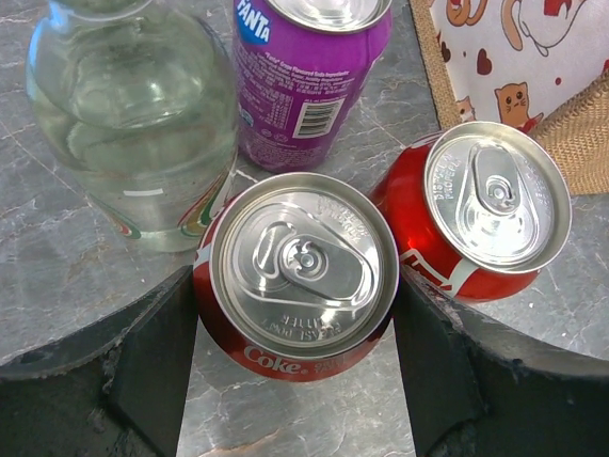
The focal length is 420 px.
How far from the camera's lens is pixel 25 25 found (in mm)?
245

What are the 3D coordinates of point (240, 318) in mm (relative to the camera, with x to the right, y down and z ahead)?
(-17, 24, 113)

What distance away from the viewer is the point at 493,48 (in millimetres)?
231

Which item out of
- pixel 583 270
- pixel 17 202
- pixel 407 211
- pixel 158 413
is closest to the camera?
pixel 158 413

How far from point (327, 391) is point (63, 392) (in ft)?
0.563

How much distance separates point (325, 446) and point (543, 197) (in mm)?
154

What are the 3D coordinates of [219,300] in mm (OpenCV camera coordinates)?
(-23, 19, 111)

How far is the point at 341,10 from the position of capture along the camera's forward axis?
14.9cm

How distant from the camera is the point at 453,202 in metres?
0.136

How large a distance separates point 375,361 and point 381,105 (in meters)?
0.163

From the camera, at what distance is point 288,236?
11.9 centimetres

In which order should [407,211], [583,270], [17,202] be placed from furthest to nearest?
1. [583,270]
2. [17,202]
3. [407,211]

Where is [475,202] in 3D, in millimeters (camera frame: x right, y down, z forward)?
(56, -9, 136)

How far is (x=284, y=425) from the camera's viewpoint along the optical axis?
208mm

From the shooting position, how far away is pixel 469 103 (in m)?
0.265

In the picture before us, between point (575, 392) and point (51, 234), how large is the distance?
232mm

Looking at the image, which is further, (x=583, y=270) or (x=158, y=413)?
(x=583, y=270)

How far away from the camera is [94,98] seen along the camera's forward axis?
0.106m

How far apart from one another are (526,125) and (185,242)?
18.8 centimetres

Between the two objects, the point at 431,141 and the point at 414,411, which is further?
the point at 431,141

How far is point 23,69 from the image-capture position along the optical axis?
9.33 inches

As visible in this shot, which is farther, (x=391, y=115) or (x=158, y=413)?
(x=391, y=115)
